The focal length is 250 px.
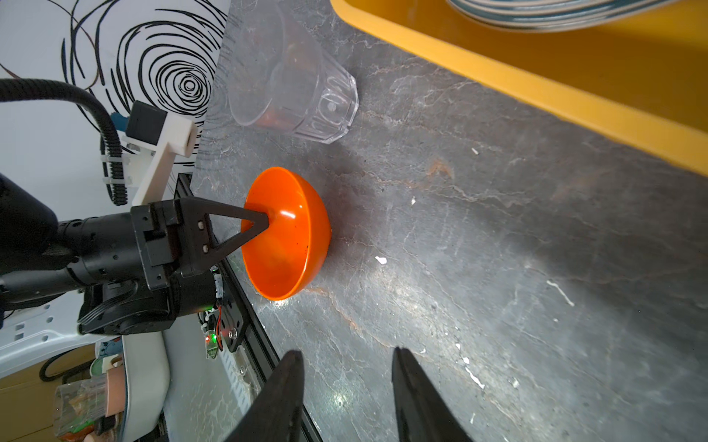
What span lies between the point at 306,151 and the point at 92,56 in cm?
43.6

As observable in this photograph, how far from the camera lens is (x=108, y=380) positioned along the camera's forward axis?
542 mm

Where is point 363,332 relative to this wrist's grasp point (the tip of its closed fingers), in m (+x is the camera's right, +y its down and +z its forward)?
(0.017, 0.045, 0.129)

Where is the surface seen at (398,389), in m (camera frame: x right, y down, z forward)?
(0.018, 0.055, 0.086)

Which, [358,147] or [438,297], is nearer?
[438,297]

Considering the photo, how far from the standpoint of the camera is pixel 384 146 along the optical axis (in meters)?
0.21

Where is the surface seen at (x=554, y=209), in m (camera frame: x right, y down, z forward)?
(0.117, -0.005, 0.139)

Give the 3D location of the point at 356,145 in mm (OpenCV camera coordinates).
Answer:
(10, -65, 236)

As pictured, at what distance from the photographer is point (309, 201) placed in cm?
20.2

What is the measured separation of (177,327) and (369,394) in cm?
54.0

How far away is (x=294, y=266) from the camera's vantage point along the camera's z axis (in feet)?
0.86

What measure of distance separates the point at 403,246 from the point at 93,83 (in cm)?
58.4

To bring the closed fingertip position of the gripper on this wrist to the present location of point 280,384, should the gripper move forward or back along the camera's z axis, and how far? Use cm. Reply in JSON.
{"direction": "back", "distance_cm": 2.0}

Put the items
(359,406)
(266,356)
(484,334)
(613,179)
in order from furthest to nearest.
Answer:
1. (266,356)
2. (359,406)
3. (484,334)
4. (613,179)

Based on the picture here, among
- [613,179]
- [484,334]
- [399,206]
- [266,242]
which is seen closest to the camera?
[613,179]

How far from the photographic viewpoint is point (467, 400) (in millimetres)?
166

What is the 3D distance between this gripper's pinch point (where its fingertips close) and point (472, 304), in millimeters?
111

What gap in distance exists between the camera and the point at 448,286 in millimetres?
175

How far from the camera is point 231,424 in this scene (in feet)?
1.24

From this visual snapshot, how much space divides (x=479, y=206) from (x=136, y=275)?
0.29 m

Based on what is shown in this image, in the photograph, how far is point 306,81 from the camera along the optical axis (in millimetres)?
185

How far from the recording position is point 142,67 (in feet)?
1.49

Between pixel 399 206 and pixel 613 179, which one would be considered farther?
pixel 399 206

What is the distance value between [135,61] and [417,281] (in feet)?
1.93

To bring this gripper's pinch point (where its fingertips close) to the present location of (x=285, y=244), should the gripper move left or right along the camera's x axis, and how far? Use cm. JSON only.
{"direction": "left", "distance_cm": 6.5}

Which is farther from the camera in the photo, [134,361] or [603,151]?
[134,361]

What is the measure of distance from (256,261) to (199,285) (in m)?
0.17
